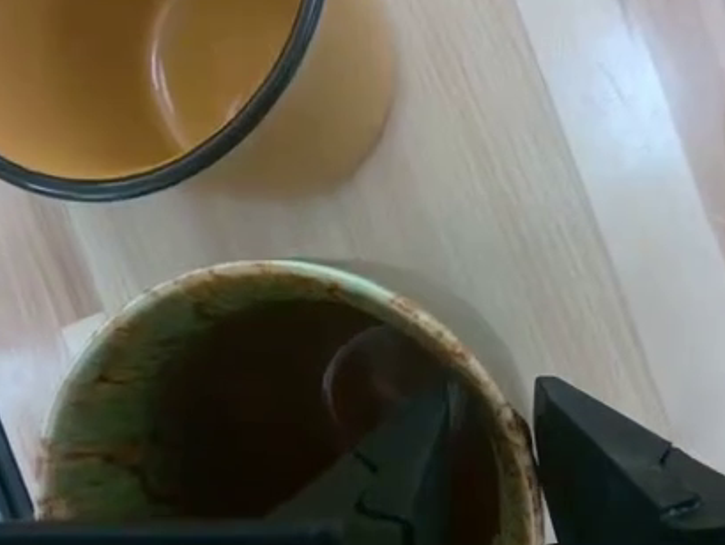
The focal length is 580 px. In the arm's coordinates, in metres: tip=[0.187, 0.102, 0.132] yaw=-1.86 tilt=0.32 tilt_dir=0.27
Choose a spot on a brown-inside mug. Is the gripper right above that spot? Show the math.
Brown-inside mug: pixel (92, 82)
Spot straight below the gripper: (490, 394)
Error right in the picture ~ -0.136 m
Error up in the picture ~ 0.082 m
Picture right, in the arm's axes = (cos(yaw), sin(yaw)) = (cos(-1.86), sin(-1.86)) = (-0.285, -0.958)
Picture up, in the arm's axes = (-sin(yaw), cos(yaw)) = (0.958, -0.285)
Move = error right * picture right + error up * picture up = -0.136 * (-0.285, -0.958) + 0.082 * (0.958, -0.285) = (0.117, 0.107) m
Target = tip + move = (0.187, 0.102) + (0.117, 0.107) = (0.304, 0.209) m
Length of the move = sqrt(0.117**2 + 0.107**2) = 0.159 m
Lined up (within 0.02 m)? 0.159 >= 0.02, so no
